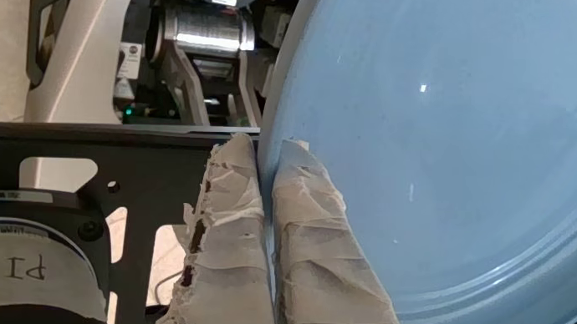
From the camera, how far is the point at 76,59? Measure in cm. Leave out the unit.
80.2
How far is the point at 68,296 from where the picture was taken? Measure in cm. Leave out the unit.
19.5
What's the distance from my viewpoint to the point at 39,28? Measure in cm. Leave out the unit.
82.2
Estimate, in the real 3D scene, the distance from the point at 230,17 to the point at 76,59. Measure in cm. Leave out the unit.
26.2
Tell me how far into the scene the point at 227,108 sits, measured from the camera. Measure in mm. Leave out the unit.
925
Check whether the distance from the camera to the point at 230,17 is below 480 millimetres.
nope
